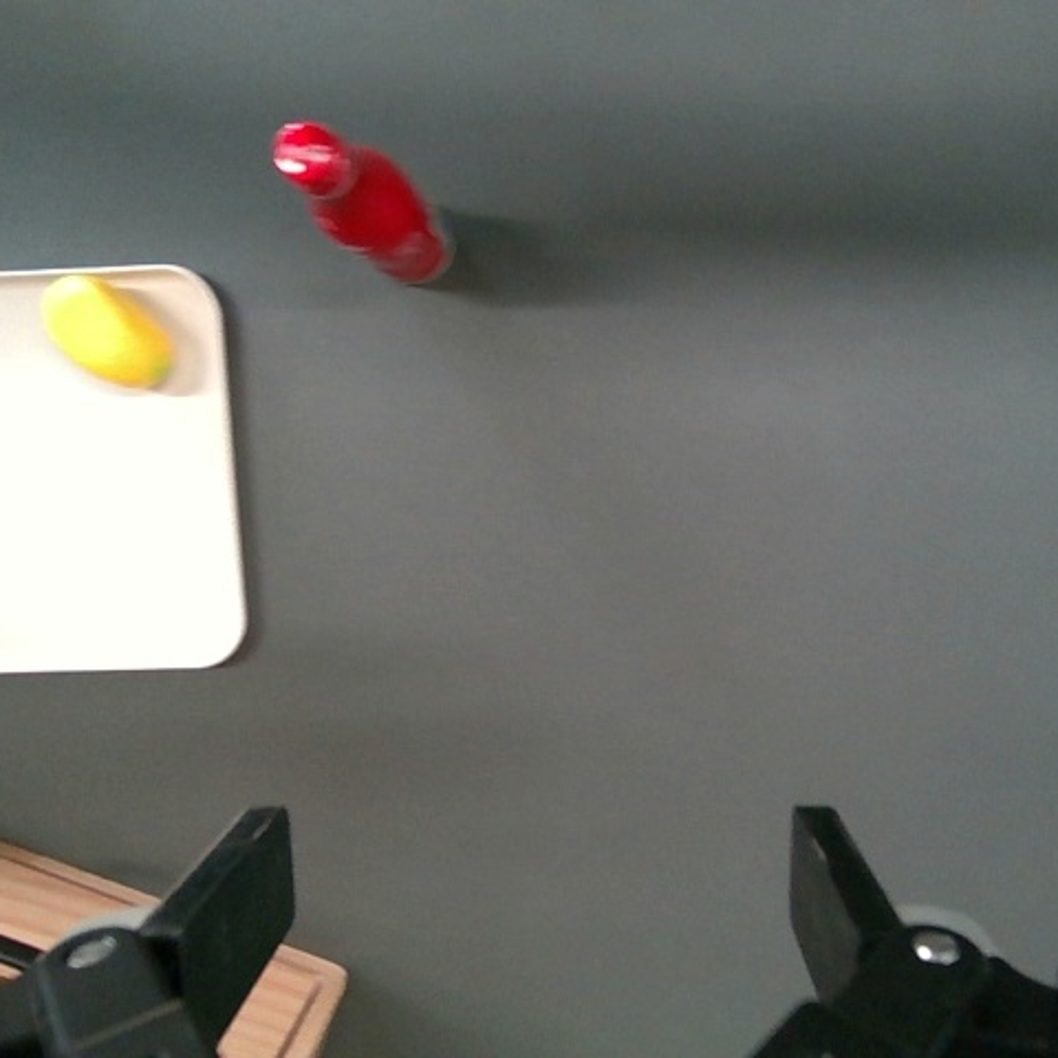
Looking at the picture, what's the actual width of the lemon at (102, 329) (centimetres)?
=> Maybe 5.1 centimetres.
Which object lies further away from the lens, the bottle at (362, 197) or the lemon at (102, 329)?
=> It's the lemon.
